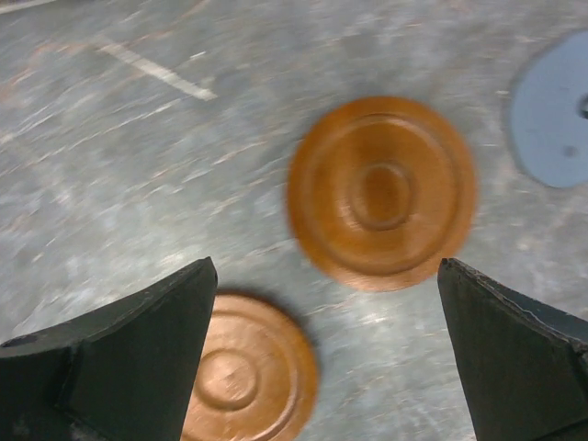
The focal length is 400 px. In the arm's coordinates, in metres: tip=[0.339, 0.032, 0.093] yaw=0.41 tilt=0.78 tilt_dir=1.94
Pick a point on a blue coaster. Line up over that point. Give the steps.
Blue coaster: pixel (579, 105)
Going straight down, the gripper lands at: (320, 236)
Error right in the picture ~ 0.152 m
Error up in the picture ~ 0.076 m
Picture right, in the arm's axes = (cos(yaw), sin(yaw)) = (cos(0.41), sin(0.41)) = (0.917, 0.399)
Picture up, in the arm's axes = (-sin(yaw), cos(yaw)) = (-0.399, 0.917)
Move = error right * picture right + error up * picture up = 0.152 * (0.917, 0.399) + 0.076 * (-0.399, 0.917) = (0.109, 0.130) m
Target = tip + move = (0.339, 0.032) + (0.109, 0.130) = (0.448, 0.162) m
Distance to move = sqrt(0.109**2 + 0.130**2) = 0.170 m
Lined up before moving (within 0.02 m)? 0.170 >= 0.02, so no
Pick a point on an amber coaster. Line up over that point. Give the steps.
Amber coaster: pixel (381, 175)
Going straight down, the gripper lands at: (320, 236)
Error right in the picture ~ 0.034 m
Error up in the picture ~ 0.034 m
Picture right, in the arm's axes = (cos(yaw), sin(yaw)) = (cos(0.41), sin(0.41)) = (0.917, 0.399)
Picture up, in the arm's axes = (-sin(yaw), cos(yaw)) = (-0.399, 0.917)
Move = error right * picture right + error up * picture up = 0.034 * (0.917, 0.399) + 0.034 * (-0.399, 0.917) = (0.018, 0.045) m
Target = tip + move = (0.339, 0.032) + (0.018, 0.045) = (0.357, 0.077) m
Distance to move = sqrt(0.018**2 + 0.045**2) = 0.048 m
Lined up before moving (within 0.02 m)? 0.048 >= 0.02, so no
